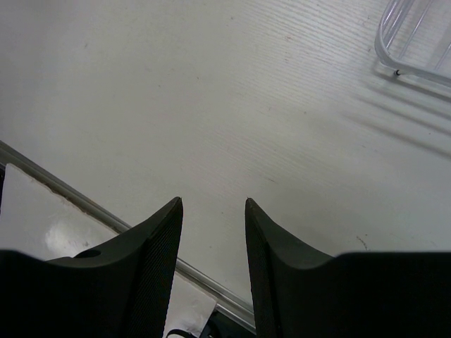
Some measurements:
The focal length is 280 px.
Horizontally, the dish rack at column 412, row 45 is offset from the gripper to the right.
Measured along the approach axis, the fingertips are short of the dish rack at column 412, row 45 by 16.2 cm.
